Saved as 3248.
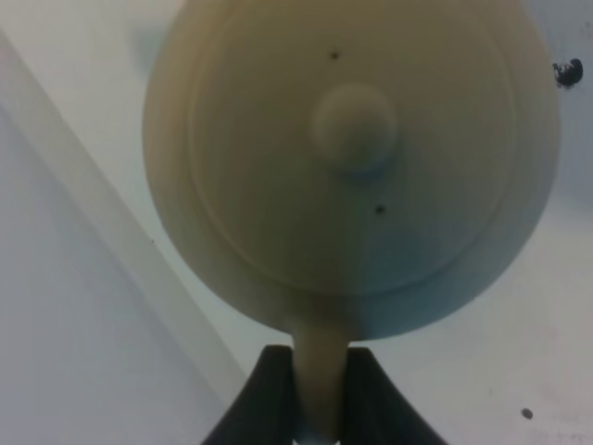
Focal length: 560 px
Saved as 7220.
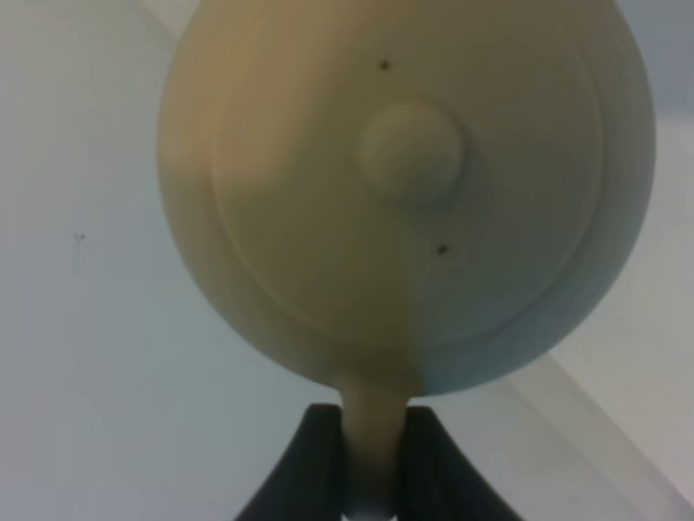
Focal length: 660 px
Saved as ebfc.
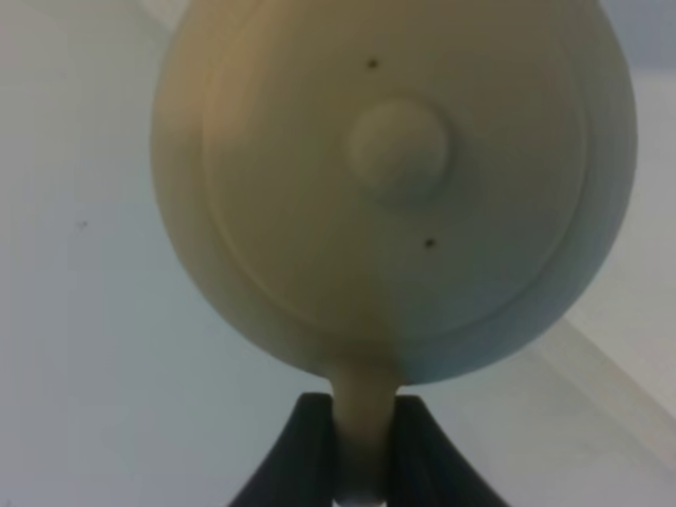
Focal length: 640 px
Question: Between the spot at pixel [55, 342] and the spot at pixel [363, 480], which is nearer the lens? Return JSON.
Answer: {"value": "spot at pixel [363, 480]"}

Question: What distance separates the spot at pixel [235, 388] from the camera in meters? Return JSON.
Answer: {"value_m": 0.305}

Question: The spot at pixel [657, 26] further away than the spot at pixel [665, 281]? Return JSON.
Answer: {"value": false}

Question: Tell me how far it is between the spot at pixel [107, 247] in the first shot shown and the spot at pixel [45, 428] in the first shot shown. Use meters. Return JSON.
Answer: {"value_m": 0.113}

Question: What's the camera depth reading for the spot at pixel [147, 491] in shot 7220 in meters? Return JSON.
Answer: {"value_m": 0.313}

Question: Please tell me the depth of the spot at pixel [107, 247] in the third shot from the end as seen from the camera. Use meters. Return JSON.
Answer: {"value_m": 0.330}

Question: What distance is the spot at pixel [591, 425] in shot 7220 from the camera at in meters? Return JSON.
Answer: {"value_m": 0.331}

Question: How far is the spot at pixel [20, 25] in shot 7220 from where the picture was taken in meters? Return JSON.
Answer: {"value_m": 0.232}

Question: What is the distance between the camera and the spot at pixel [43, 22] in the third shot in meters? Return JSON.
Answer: {"value_m": 0.230}

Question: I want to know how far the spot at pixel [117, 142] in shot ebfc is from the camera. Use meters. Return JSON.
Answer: {"value_m": 0.252}

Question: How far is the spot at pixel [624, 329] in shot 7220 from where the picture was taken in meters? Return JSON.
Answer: {"value_m": 0.290}

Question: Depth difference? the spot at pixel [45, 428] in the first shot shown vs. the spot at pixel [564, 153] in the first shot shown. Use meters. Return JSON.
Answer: {"value_m": 0.136}

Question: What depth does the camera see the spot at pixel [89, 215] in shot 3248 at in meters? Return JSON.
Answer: {"value_m": 0.325}

